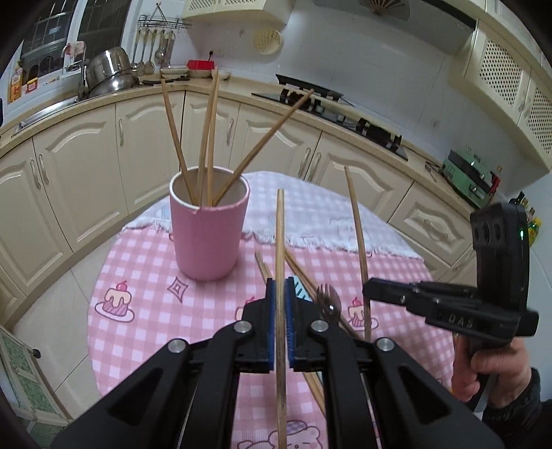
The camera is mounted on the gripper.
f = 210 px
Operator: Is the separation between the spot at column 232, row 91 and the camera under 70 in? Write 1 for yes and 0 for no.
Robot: 1
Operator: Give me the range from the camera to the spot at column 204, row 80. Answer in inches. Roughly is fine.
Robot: 44 in.
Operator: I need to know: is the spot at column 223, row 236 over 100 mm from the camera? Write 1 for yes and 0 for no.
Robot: 1
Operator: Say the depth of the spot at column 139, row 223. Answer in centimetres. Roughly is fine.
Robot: 27 cm.
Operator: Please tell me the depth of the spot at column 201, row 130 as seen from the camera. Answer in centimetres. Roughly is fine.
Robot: 102 cm.
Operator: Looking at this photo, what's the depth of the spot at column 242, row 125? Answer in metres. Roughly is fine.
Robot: 0.90 m.
